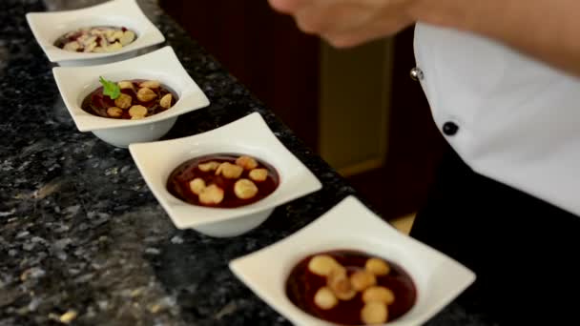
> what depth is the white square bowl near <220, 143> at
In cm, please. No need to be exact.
Approximately 109 centimeters.
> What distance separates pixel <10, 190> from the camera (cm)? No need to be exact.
Approximately 109 centimeters.
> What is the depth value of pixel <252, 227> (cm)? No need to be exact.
Approximately 103 centimeters.
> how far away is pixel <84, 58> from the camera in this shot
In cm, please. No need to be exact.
Approximately 122 centimeters.
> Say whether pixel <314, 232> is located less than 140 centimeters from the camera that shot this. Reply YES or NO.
YES.
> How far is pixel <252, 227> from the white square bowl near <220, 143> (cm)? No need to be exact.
Approximately 10 centimeters.
